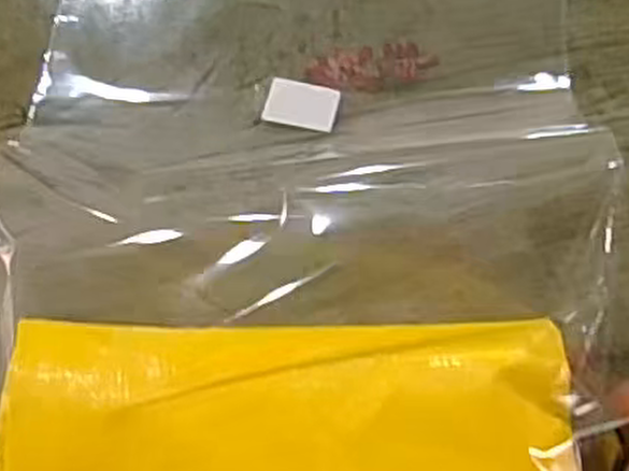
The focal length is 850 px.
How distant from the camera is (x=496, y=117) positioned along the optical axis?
46.3 cm

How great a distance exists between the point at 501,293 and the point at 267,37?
0.19 m

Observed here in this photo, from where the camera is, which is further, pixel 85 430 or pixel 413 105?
pixel 413 105

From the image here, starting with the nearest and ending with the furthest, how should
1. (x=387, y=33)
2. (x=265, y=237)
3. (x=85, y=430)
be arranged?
1. (x=85, y=430)
2. (x=265, y=237)
3. (x=387, y=33)

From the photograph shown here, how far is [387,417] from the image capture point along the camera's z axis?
1.150 feet

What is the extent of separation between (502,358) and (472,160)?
11.6cm

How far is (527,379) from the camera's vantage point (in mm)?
374

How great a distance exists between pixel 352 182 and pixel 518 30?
0.14 m

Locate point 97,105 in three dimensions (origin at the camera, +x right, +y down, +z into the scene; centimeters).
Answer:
(-12.2, -7.3, 46.3)

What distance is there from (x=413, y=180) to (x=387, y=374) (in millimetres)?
125

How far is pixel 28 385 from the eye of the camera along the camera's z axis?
1.096ft

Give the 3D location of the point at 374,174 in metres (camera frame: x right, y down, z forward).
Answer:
(0.032, -0.033, 0.450)

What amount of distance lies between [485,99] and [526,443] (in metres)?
0.20

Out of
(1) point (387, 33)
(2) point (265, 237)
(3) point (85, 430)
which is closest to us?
(3) point (85, 430)

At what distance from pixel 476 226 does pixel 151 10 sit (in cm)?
22.5

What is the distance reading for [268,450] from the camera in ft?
1.10

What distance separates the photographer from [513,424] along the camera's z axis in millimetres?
361

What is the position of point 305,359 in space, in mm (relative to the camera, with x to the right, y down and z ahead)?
(-4, 51, 362)

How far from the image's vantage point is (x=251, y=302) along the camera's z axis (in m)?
0.44

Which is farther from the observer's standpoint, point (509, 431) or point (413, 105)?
point (413, 105)

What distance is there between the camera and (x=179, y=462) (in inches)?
13.06

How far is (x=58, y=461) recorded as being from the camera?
0.33 metres
